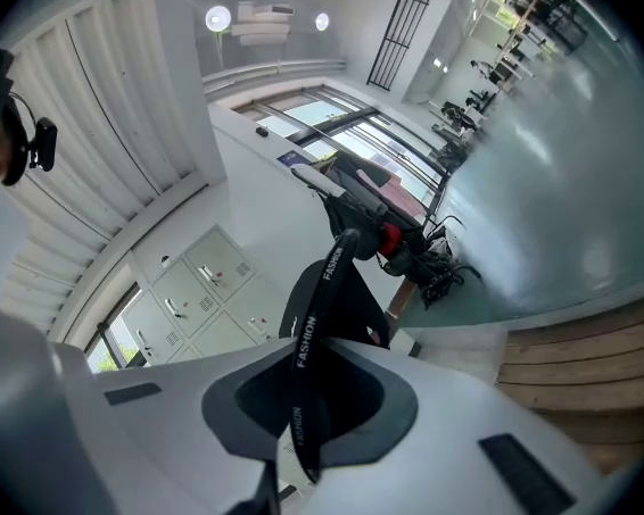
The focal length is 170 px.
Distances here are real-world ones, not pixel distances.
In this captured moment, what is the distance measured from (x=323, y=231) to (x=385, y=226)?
811 mm

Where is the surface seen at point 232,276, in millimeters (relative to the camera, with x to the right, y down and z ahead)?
(-524, 115, 937)

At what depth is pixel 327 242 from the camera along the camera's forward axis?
1679mm

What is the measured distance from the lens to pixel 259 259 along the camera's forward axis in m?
1.475

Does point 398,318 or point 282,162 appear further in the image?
point 282,162

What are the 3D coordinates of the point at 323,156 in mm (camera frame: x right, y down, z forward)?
(39, -1721, 2671)

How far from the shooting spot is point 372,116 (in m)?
3.716

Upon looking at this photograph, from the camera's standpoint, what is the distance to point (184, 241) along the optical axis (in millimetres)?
1374

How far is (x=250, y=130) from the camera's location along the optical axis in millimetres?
2087

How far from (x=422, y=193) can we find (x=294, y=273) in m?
2.817

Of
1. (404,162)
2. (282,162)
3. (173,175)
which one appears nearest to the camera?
(173,175)

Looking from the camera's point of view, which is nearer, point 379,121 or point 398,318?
point 398,318

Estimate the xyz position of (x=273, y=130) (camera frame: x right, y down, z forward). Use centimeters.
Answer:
(-88.7, -238.9, 270.6)

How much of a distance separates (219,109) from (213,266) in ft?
10.684

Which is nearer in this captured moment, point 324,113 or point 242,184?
point 242,184

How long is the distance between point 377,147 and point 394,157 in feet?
1.339

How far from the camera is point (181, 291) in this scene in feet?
2.735

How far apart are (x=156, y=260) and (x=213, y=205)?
802 mm

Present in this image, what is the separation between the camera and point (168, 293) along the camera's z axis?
808 mm

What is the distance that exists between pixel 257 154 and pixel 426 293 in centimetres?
241.5

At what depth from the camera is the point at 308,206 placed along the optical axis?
179.4 centimetres

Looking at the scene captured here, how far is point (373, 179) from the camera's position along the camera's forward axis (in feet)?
4.080

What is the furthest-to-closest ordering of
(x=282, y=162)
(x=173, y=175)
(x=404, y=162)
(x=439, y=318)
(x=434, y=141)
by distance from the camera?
(x=434, y=141) > (x=404, y=162) > (x=282, y=162) > (x=173, y=175) > (x=439, y=318)
